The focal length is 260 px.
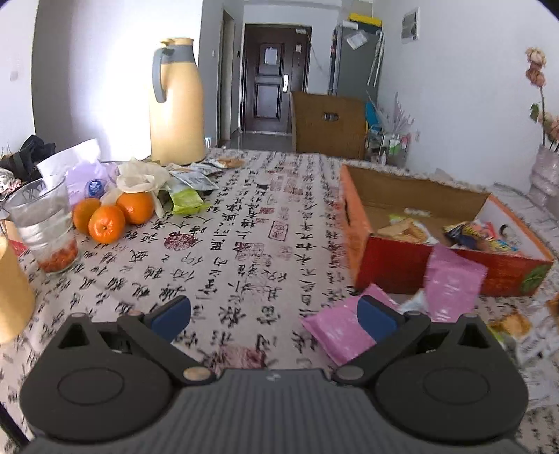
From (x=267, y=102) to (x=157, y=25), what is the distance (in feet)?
8.62

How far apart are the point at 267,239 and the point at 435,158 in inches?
66.24

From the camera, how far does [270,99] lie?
421.6cm

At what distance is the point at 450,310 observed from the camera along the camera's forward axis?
19.7 cm

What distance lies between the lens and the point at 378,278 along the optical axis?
248 mm

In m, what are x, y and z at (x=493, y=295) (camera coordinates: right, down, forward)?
(0.289, 0.081, 0.247)

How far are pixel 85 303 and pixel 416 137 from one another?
2184mm

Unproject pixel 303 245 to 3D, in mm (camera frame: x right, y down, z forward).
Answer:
(36, 14, 327)

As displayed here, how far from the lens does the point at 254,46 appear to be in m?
3.71

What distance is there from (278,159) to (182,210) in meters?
0.35

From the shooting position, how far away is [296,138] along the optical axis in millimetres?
1126

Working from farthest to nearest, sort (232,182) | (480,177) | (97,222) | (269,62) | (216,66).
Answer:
(269,62) > (216,66) > (480,177) > (232,182) > (97,222)

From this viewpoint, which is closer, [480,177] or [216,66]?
[480,177]

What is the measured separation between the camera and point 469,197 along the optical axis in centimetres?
39.9

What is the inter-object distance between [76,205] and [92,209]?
0.127 feet

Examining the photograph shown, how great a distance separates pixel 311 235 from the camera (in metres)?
0.35

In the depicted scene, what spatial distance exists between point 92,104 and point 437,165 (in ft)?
11.55

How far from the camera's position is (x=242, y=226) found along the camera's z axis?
14.11 inches

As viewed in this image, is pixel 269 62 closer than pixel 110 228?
No

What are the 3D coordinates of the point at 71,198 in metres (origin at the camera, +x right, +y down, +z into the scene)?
(-0.301, -0.052, 0.299)

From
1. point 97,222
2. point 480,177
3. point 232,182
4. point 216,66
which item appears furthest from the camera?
point 216,66

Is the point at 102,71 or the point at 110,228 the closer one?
the point at 110,228

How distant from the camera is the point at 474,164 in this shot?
3.500 ft
